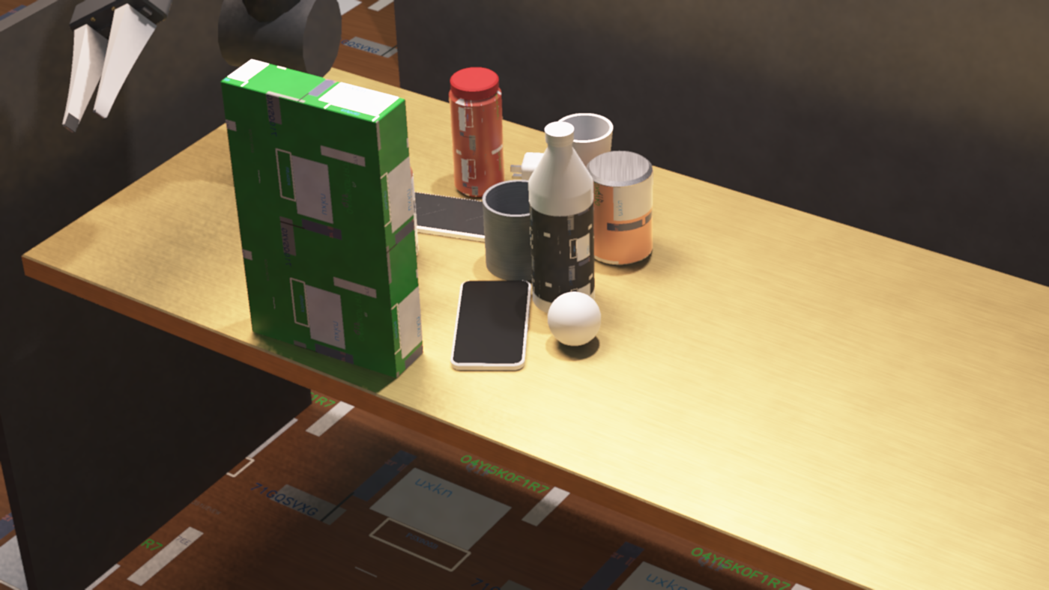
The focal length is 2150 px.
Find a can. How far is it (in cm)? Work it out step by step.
Pixel: (622, 207)
Edges: (619, 151), (619, 265)
Size in the image = 265 - 151 = 114 px
True size ~ 12.7 cm
Distance from the camera = focal length * true size / size in the image = 2150 * 12.7 / 114 = 239.5 cm
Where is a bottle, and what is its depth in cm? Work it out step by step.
Pixel: (561, 221)
Edges: (530, 218), (593, 216)
Size in the image = sqrt((593 - 530)**2 + (218 - 216)**2) = 63 px
True size ~ 6.7 cm
Distance from the camera = focal length * true size / size in the image = 2150 * 6.7 / 63 = 228.7 cm
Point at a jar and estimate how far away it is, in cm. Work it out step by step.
Pixel: (476, 130)
Edges: (473, 67), (481, 196)
Size in the image = sqrt((481 - 473)**2 + (196 - 67)**2) = 129 px
True size ~ 15.3 cm
Distance from the camera = focal length * true size / size in the image = 2150 * 15.3 / 129 = 255.0 cm
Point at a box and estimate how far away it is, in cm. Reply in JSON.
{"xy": [325, 215], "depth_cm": 217.5}
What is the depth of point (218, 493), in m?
3.054
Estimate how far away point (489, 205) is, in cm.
239.9
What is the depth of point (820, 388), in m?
2.209
